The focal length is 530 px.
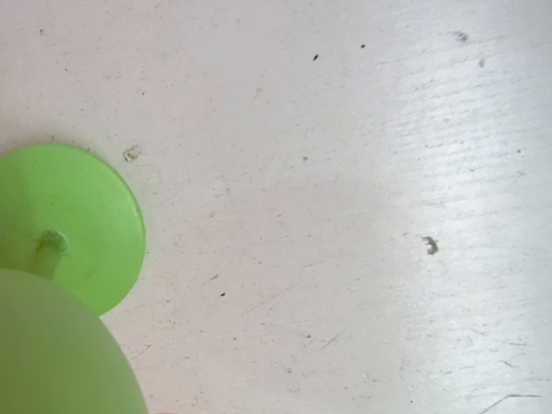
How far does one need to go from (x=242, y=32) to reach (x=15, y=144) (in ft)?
0.334

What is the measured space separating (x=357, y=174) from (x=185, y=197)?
0.221 feet

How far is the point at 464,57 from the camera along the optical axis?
0.220 m

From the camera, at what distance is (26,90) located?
0.205 m

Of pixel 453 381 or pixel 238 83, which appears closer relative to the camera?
pixel 238 83

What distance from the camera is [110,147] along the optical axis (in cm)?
21.0

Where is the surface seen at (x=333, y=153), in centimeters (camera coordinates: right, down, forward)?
(2.0, -1.9, 22.0)

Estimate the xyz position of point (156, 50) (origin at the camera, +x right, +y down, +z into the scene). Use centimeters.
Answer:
(-4.8, -5.8, 20.9)

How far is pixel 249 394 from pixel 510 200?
0.124 m

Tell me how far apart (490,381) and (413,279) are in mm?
51

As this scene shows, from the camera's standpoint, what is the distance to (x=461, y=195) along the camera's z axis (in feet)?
0.741

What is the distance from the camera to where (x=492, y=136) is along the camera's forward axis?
22.5 centimetres

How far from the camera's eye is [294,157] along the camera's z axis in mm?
218

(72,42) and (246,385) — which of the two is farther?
(246,385)

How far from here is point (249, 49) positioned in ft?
0.696

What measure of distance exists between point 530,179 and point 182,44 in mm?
139

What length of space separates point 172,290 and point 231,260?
0.028 metres

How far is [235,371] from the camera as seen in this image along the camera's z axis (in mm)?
225

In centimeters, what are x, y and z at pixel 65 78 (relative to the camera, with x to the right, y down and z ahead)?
(-8.6, -5.0, 20.6)

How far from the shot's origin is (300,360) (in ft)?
0.746
